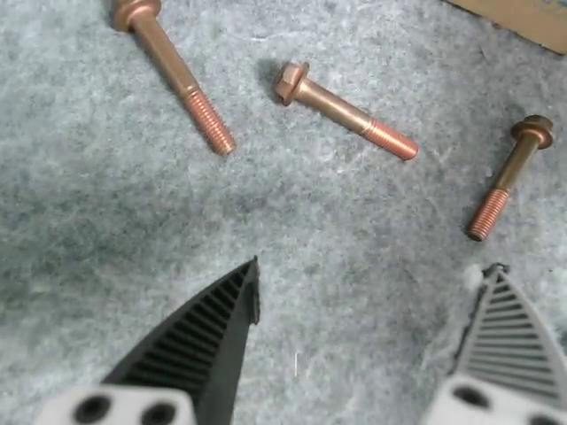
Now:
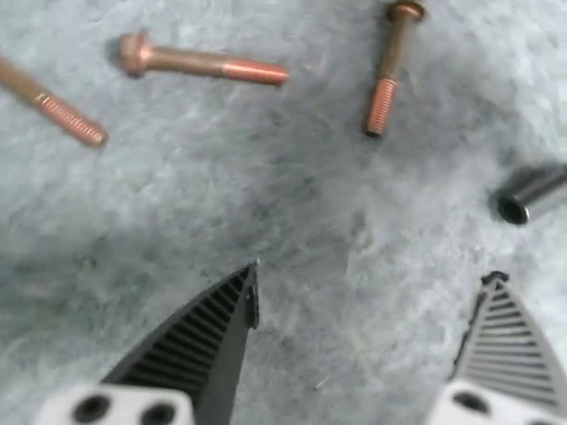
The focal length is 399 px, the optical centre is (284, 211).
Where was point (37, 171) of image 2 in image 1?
[156, 157]
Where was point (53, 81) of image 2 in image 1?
[201, 76]
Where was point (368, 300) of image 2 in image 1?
[429, 403]
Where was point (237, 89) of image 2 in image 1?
[366, 149]
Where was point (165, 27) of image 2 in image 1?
[318, 67]
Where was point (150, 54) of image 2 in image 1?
[306, 88]
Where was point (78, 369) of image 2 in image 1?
hidden
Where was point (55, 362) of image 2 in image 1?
[100, 365]
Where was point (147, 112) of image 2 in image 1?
[278, 139]
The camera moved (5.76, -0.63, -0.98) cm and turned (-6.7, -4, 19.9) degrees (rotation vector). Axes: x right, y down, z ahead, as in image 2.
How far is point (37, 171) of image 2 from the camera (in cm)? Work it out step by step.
Match in image 1: (156, 157)
Lens distortion: small
Without the rotation = (156, 157) rotated by (6.7, 4, -19.9) degrees = (165, 153)
Parallax in x = 165 - 37 = 128 px
Pixels from centre = 165 - 284 = -119 px
Depth = (focal length × move right - pixels from centre × move ahead) / parallax = (399 × 5.76 - (-119) × (-0.98)) / 128 = (2298.24 - 116.62) / 128 = 2181.62 / 128 = 17.0 cm
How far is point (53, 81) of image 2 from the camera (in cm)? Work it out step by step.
Match in image 1: (201, 76)
Lens distortion: small
Without the rotation = (201, 76) rotated by (6.7, 4, -19.9) degrees = (176, 59)
Parallax in x = 176 - 53 = 123 px
Pixels from centre = 176 - 284 = -108 px
Depth = (focal length × move right - pixels from centre × move ahead) / parallax = (399 × 5.76 - (-108) × (-0.98)) / 123 = (2298.24 - 105.84) / 123 = 2192.4 / 123 = 17.8 cm
